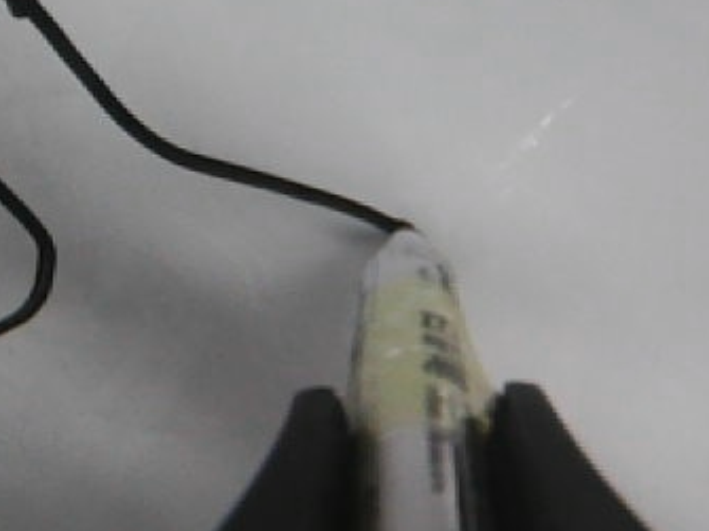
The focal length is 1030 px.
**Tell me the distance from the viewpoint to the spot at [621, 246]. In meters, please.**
0.181 meters

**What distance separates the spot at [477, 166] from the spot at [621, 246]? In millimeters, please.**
29 millimeters

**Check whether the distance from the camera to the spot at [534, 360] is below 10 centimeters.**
no

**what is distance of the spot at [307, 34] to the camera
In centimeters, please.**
18.2 centimeters

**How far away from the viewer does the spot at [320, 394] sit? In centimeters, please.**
11.4 centimeters

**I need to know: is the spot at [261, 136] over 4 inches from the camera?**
yes

